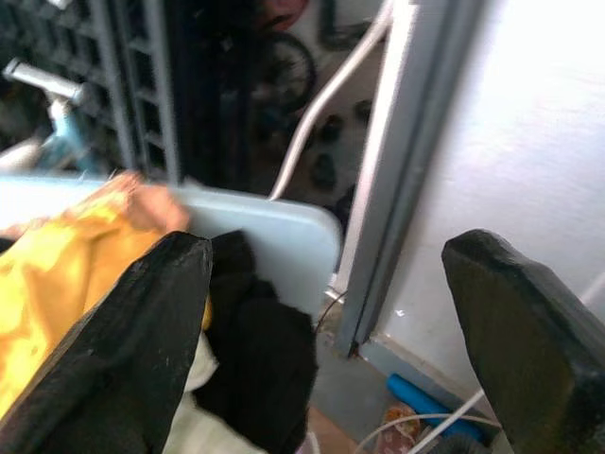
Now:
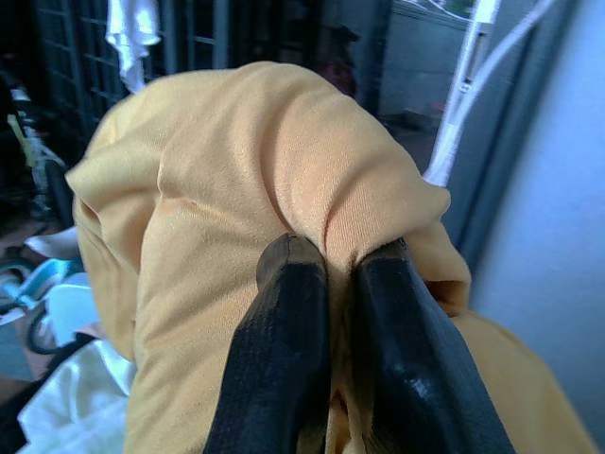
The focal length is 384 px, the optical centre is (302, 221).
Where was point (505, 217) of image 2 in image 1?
[453, 104]
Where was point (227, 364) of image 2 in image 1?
on the gripper
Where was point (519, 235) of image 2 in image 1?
[467, 123]
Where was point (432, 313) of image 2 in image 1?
on the gripper
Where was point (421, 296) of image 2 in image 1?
on the gripper
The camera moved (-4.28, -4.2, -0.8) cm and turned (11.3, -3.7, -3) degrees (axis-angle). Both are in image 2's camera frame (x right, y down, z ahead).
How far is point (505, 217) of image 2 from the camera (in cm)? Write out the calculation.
Match in image 1: (453, 104)
Lens distortion: small
With the camera's turn undone = (453, 104) rotated by (-11.3, 3.7, 3) degrees = (480, 189)
Disparity in y = 189 - 217 = -28 px
Pixels from centre = 189 - 221 = -32 px
Depth = (focal length * move down - pixels from centre * move ahead) / disparity = (384 * (-4.2) - (-32) * (-0.8)) / (-28) = (-1612.8 - 25.6) / (-28) = -1638.4 / (-28) = 58.5 cm
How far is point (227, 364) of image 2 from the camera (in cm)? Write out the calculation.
Match in image 1: it moves with the camera, so can't triangulate
Depth ≈ 6.3 cm
